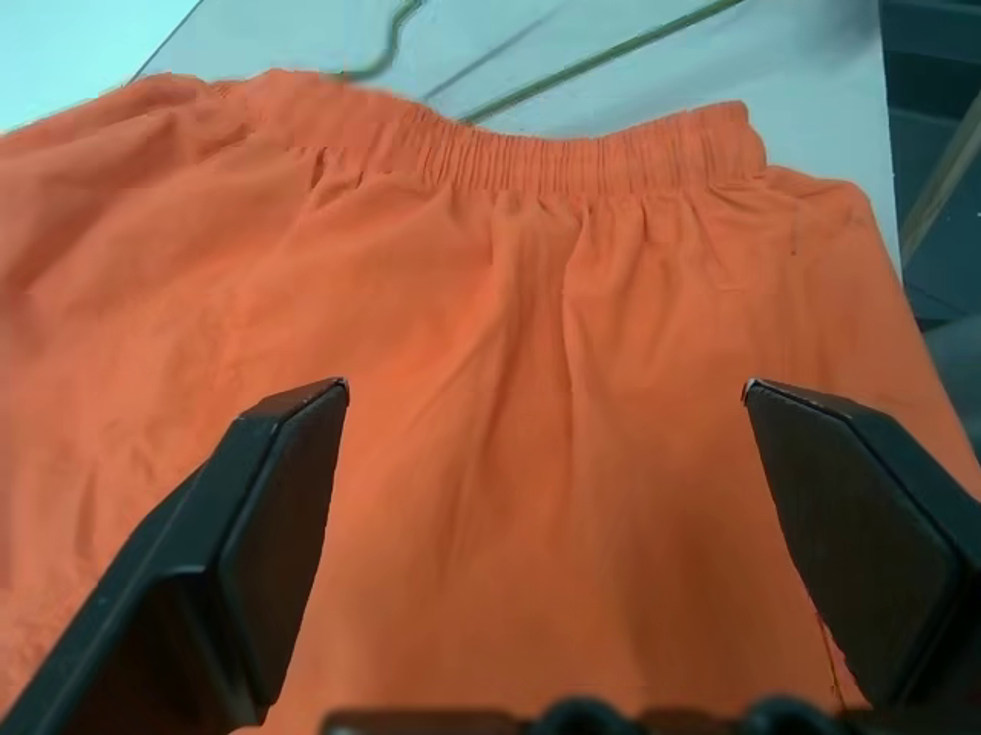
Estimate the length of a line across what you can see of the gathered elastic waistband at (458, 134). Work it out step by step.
True span ≈ 19.2 cm
Endpoints: (251, 120), (763, 157)
Span in pixels = √((763 − 251)² + (157 − 120)²) = 513 px
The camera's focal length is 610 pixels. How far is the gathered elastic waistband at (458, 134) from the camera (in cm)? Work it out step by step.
Depth = focal length × true span / span in pixels = 610 × 19.2 / 513 = 22.8 cm
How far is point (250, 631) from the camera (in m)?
0.065
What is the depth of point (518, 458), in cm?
17.6
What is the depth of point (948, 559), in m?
0.060
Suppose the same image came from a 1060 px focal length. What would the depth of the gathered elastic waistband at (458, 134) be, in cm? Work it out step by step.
Depth = focal length × true span / span in pixels = 1060 × 19.2 / 513 = 39.7 cm
